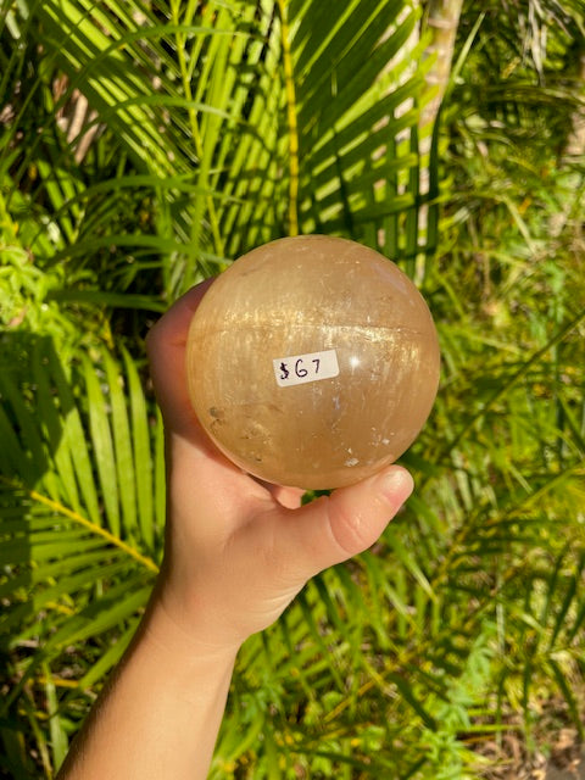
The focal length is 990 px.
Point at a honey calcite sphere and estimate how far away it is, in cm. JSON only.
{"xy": [313, 362], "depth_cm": 37.3}
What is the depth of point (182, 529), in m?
0.44
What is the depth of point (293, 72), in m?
0.52
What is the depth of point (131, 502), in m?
0.56
